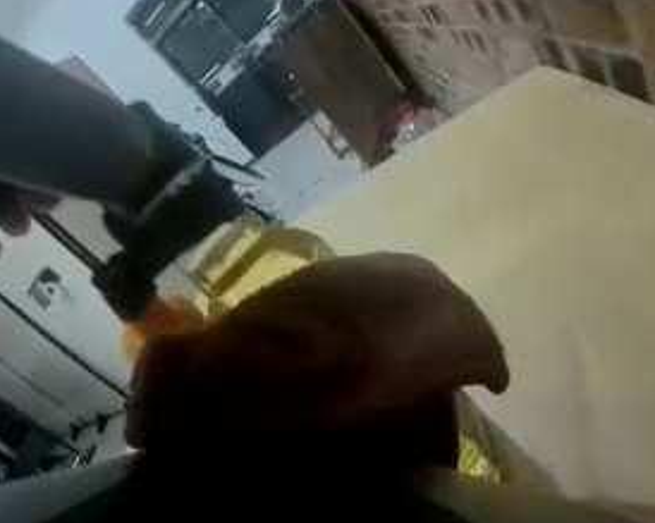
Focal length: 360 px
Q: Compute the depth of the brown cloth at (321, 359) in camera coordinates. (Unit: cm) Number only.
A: 9.8
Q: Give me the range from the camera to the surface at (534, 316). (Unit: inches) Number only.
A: 7.9
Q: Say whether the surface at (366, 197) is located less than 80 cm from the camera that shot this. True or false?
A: true
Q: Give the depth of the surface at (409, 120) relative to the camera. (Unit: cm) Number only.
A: 142.7
